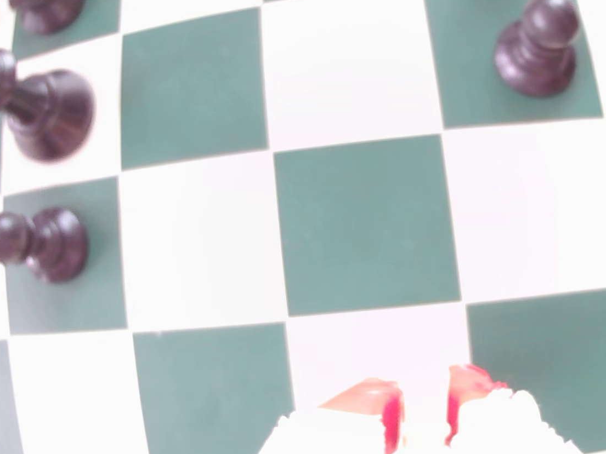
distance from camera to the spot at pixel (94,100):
16 cm
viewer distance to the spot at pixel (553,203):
14 cm
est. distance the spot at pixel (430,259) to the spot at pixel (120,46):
9 cm
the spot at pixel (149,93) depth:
15 cm
